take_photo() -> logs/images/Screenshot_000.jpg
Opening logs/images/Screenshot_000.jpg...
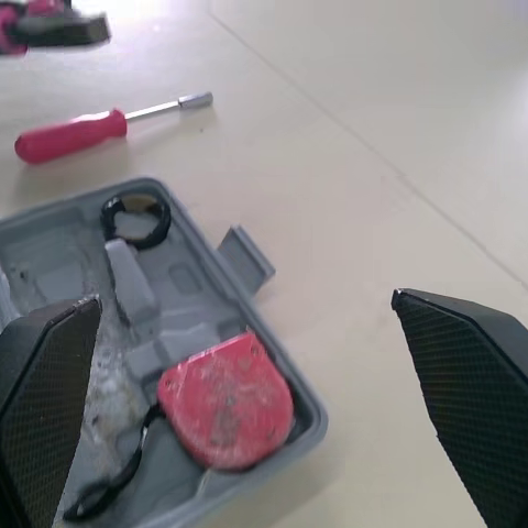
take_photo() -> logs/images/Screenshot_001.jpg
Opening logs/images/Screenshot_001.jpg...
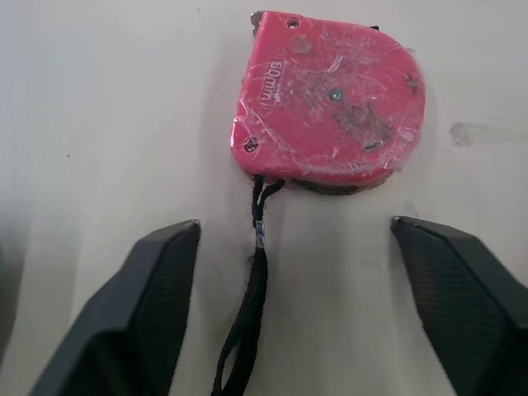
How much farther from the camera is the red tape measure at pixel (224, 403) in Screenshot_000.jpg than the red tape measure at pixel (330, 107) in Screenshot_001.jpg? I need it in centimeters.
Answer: 9.9 cm
